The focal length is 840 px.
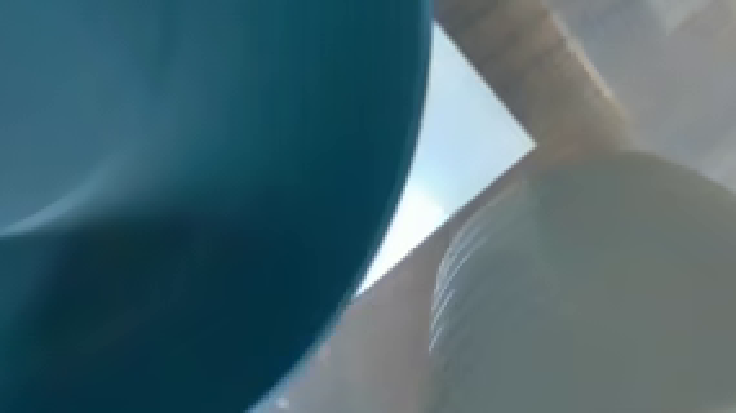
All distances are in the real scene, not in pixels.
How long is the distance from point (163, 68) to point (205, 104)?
1.1 centimetres

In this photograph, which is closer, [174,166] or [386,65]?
[386,65]

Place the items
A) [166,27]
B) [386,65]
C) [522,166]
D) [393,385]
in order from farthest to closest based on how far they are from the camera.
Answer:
[393,385] → [522,166] → [166,27] → [386,65]

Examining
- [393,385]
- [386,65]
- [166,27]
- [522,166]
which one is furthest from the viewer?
[393,385]

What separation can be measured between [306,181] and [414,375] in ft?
0.30

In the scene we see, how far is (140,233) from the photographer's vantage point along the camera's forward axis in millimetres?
184

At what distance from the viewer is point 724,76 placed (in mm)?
215

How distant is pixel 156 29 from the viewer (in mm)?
171

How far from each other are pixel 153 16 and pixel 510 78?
87 millimetres

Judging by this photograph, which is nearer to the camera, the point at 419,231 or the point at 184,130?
the point at 184,130

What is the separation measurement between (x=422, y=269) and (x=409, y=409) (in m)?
0.04

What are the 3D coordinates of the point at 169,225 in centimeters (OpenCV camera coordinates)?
(-4.2, 0.4, 18.2)

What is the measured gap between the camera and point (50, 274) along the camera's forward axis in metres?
0.19

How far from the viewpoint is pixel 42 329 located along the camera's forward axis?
18.7cm

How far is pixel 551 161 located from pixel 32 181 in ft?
0.41

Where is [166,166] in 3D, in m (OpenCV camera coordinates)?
(-0.042, -0.008, 0.180)

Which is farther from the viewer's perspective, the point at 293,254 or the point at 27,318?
the point at 27,318

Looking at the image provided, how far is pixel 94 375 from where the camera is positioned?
180mm

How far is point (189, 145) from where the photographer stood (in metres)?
0.18

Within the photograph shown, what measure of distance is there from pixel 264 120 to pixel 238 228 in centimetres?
2.3

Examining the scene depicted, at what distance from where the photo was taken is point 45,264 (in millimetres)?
187

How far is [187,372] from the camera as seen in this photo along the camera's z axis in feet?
0.56

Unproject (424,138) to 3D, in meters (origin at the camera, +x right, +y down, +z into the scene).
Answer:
(0.014, -0.017, 0.212)
